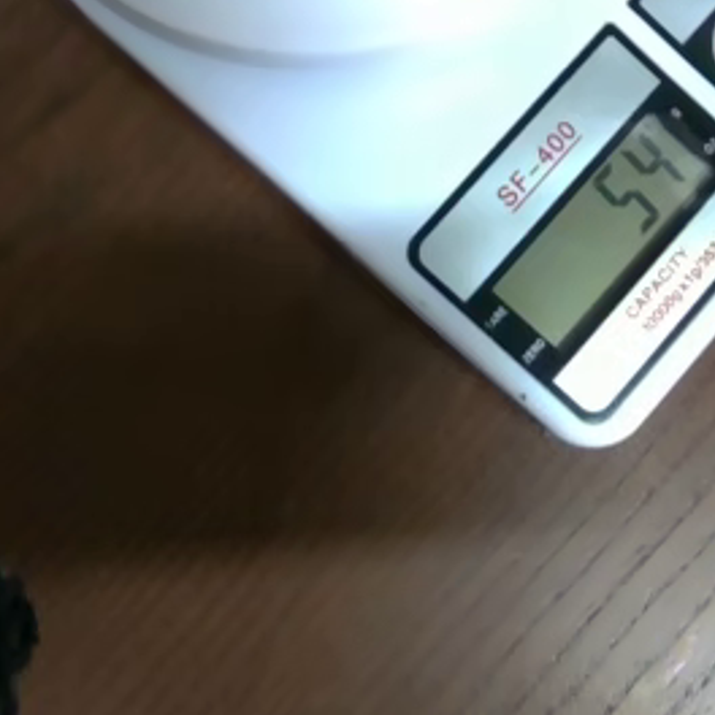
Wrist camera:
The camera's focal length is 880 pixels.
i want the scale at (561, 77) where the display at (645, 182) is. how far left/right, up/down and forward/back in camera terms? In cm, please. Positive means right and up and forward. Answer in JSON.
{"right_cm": 1.8, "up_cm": -2.2, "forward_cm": 0.0}
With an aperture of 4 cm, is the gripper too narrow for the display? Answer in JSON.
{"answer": false}
